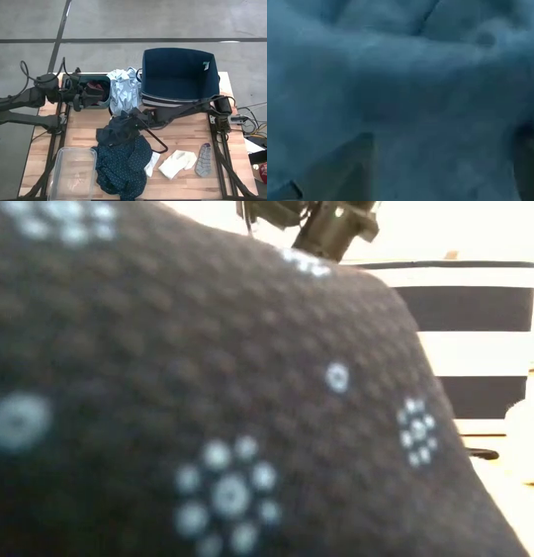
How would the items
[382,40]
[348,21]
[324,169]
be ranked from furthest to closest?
[348,21]
[382,40]
[324,169]

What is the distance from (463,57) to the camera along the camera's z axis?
0.096 m

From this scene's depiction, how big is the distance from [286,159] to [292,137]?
0.012m

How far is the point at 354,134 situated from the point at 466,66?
0.133ft

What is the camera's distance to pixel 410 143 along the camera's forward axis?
114 mm

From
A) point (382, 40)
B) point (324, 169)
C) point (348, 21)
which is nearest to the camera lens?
point (324, 169)

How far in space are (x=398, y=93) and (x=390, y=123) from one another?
1.2cm

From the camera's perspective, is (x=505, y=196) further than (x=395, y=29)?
No

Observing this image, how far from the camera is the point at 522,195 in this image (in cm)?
9.8

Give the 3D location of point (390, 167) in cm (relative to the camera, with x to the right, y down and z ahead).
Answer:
(-0.3, 2.0, 12.0)

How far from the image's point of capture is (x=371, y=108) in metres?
0.109

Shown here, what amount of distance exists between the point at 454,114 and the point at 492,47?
0.81 inches

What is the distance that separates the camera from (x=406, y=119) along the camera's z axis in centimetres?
10.8

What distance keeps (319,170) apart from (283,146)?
49mm

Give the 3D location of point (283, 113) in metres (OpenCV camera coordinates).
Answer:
(-0.035, 0.004, 0.119)

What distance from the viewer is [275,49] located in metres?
0.116

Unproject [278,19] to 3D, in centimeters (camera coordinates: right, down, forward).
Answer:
(-3.7, -2.4, 11.8)

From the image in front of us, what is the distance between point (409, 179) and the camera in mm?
120

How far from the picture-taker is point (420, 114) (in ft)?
0.349

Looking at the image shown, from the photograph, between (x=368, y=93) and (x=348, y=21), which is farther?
(x=348, y=21)

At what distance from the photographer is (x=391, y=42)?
0.102 m

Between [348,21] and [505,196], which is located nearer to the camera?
[505,196]
